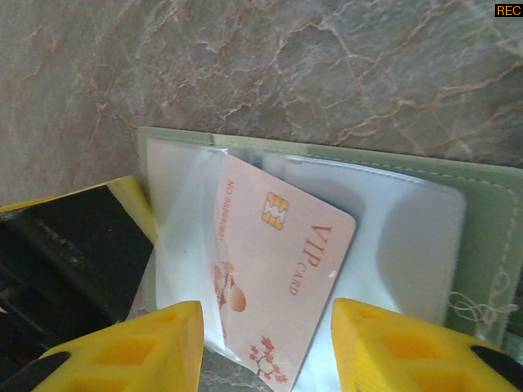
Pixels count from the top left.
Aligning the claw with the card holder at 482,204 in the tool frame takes 5.3 centimetres to the right and 3.6 centimetres up.
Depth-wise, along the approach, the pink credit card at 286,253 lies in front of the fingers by 2.9 centimetres.
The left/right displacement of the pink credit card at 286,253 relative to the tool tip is 0.8 centimetres to the right.
